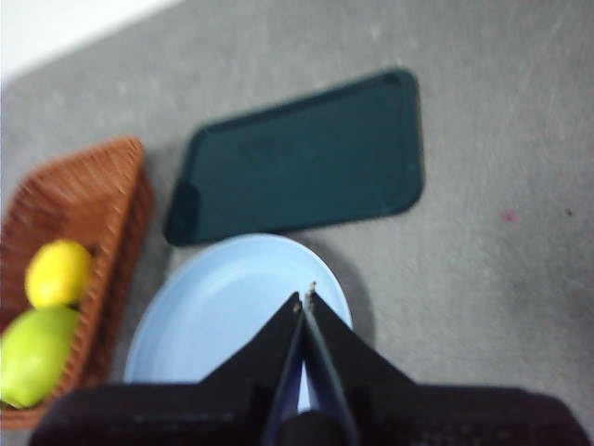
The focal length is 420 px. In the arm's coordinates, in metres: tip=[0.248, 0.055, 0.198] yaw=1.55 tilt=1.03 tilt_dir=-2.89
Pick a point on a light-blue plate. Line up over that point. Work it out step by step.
Light-blue plate: pixel (224, 295)
Spot straight below the gripper: (422, 423)
Gap right in the picture: about -0.157 m
Gap up in the picture: about 0.111 m
Picture right, in the arm's axes = (cos(yaw), sin(yaw)) = (cos(1.55), sin(1.55)) = (0.021, 1.000)
Picture up, in the arm's axes = (-sin(yaw), cos(yaw)) = (-1.000, 0.021)
Move = gap right * picture right + gap up * picture up = -0.157 * (0.021, 1.000) + 0.111 * (-1.000, 0.021) = (-0.114, -0.155) m
Goal = tip + move = (0.248, 0.055) + (-0.114, -0.155) = (0.134, -0.100) m
Distance to move = sqrt((-0.114)^2 + (-0.155)^2) = 0.192 m
Lined up already (within 0.02 m)? 0.192 >= 0.02, so no
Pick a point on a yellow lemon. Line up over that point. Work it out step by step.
Yellow lemon: pixel (58, 271)
Spot straight below the gripper: (422, 423)
Gap right in the picture: about -0.315 m
Gap up in the picture: about 0.141 m
Picture right, in the arm's axes = (cos(yaw), sin(yaw)) = (cos(1.55), sin(1.55)) = (0.021, 1.000)
Picture up, in the arm's axes = (-sin(yaw), cos(yaw)) = (-1.000, 0.021)
Move = gap right * picture right + gap up * picture up = -0.315 * (0.021, 1.000) + 0.141 * (-1.000, 0.021) = (-0.148, -0.312) m
Goal = tip + move = (0.248, 0.055) + (-0.148, -0.312) = (0.100, -0.257) m
Distance to move = sqrt((-0.148)^2 + (-0.312)^2) = 0.345 m
Lined up already (within 0.02 m)? 0.345 >= 0.02, so no
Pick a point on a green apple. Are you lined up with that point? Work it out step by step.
Green apple: pixel (38, 338)
Spot straight below the gripper: (422, 423)
Gap right in the picture: about -0.286 m
Gap up in the picture: about 0.067 m
Picture right, in the arm's axes = (cos(yaw), sin(yaw)) = (cos(1.55), sin(1.55)) = (0.021, 1.000)
Picture up, in the arm's axes = (-sin(yaw), cos(yaw)) = (-1.000, 0.021)
Move = gap right * picture right + gap up * picture up = -0.286 * (0.021, 1.000) + 0.067 * (-1.000, 0.021) = (-0.073, -0.285) m
Goal = tip + move = (0.248, 0.055) + (-0.073, -0.285) = (0.175, -0.230) m
Distance to move = sqrt((-0.073)^2 + (-0.285)^2) = 0.294 m
Lined up (within 0.02 m)? 0.294 >= 0.02, so no
